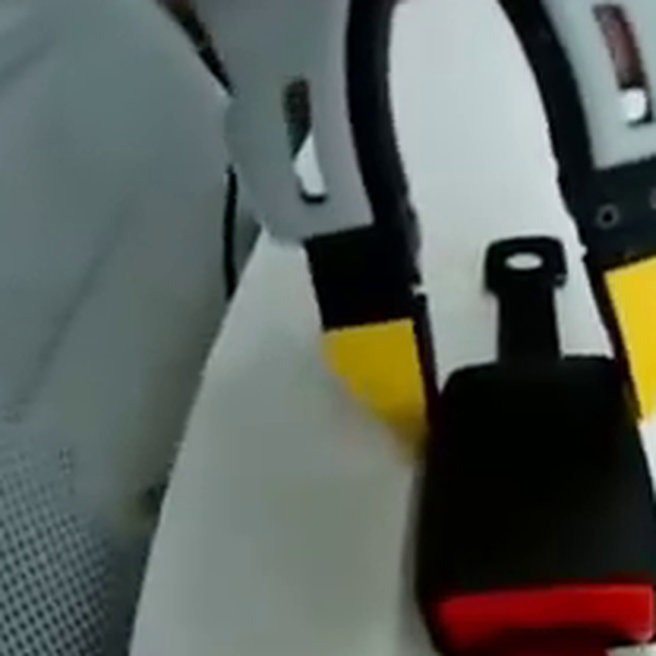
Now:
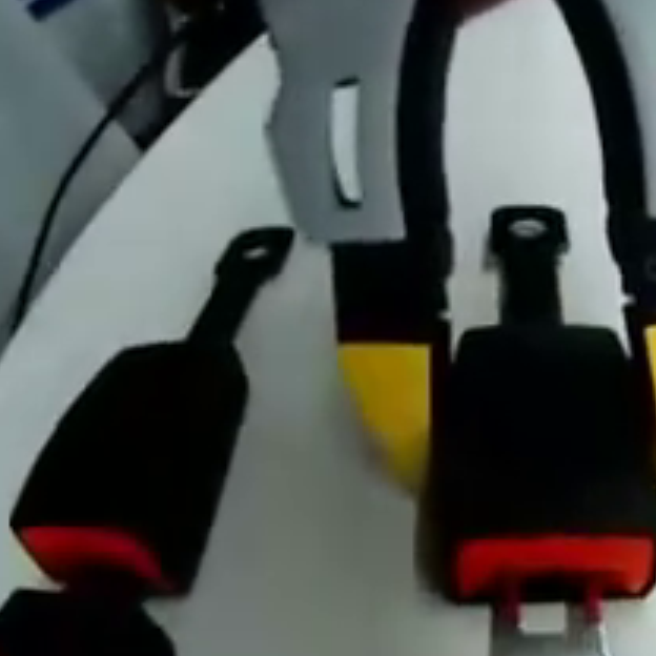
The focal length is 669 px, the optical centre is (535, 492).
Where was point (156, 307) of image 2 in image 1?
hidden
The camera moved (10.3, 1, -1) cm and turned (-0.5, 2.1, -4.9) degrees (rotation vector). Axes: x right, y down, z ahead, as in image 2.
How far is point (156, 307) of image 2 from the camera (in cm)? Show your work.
In image 1: hidden, so can't triangulate
Depth by eye ≈ 21.8 cm
